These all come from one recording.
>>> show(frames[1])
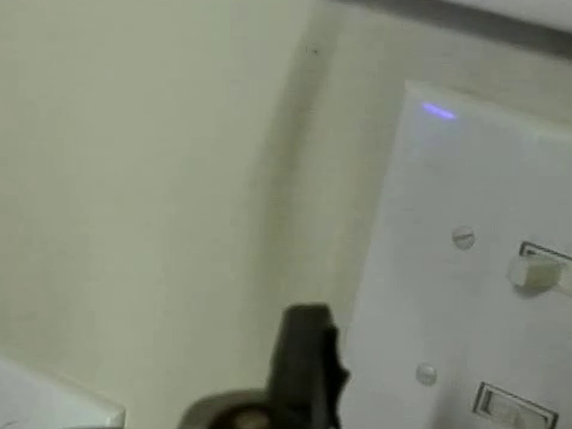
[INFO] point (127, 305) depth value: 33.8 cm
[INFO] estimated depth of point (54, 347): 36.3 cm
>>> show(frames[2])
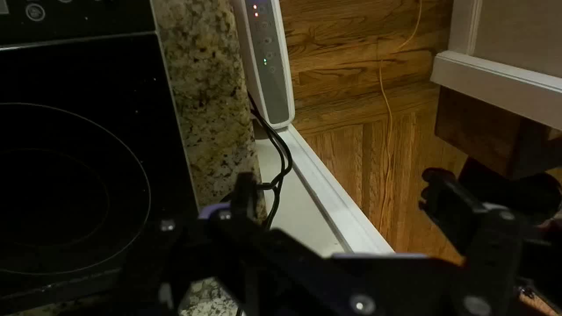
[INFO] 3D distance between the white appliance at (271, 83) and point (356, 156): 96.4 cm
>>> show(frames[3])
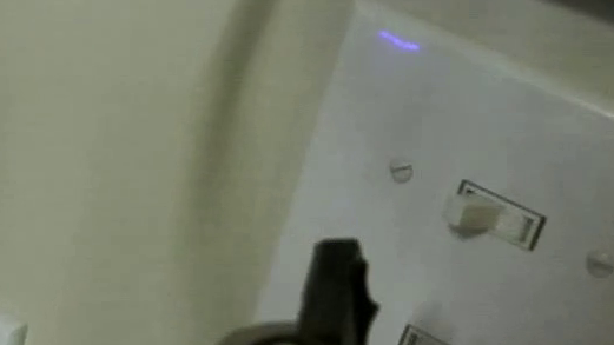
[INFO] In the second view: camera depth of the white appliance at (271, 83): 88.9 cm
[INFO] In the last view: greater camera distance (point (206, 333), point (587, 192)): Point (206, 333)
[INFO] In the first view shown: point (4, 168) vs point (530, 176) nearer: Point (530, 176)
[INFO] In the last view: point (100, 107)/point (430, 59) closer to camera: Point (430, 59)
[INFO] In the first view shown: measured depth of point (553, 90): 24.1 cm
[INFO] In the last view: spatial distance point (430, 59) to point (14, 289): 17.8 cm
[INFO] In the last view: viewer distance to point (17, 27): 30.9 cm
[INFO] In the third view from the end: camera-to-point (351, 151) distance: 27.8 cm
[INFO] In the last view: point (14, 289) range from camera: 32.4 cm
